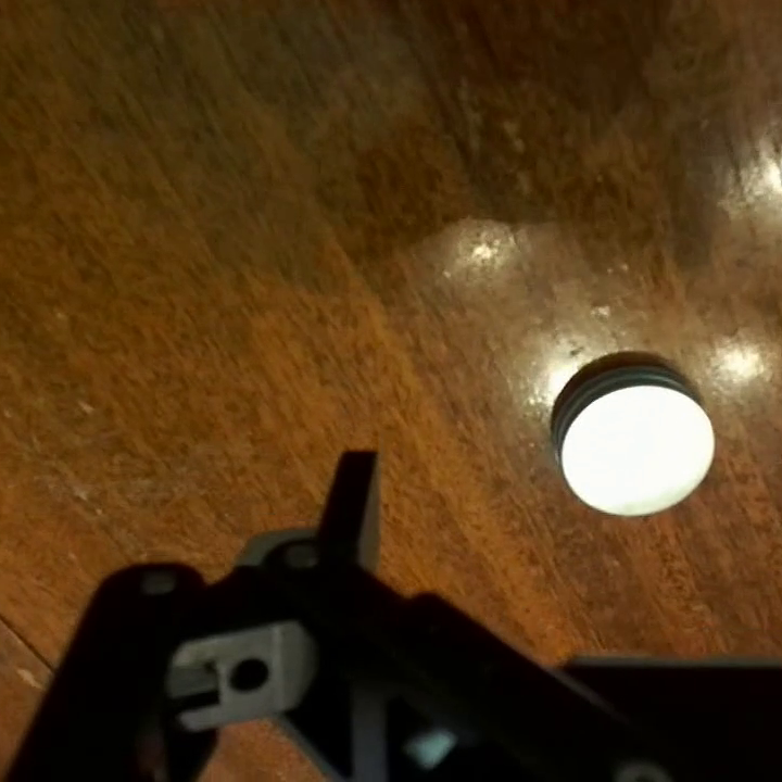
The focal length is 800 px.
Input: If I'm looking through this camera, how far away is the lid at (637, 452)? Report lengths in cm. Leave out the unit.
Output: 21.6
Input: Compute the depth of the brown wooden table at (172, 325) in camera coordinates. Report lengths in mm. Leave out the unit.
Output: 211
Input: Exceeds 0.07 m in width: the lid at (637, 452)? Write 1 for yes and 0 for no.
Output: 0
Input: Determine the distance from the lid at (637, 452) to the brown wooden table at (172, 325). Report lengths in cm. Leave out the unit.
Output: 12.9
